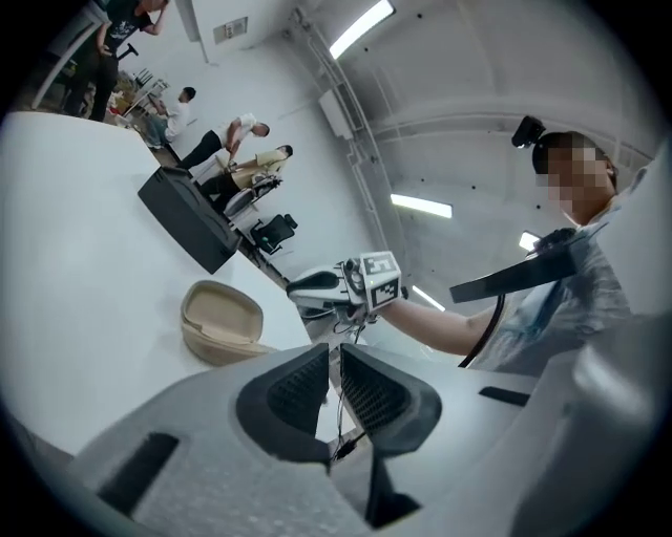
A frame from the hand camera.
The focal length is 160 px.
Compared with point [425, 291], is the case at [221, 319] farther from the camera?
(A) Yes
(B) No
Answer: B
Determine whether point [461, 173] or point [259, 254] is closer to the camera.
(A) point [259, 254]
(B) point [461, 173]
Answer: B
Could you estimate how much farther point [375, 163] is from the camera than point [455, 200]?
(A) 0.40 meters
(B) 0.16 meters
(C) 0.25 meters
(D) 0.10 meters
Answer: A
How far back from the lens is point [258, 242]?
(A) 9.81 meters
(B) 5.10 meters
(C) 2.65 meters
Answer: C
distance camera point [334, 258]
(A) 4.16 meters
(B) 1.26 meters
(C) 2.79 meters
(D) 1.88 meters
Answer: A
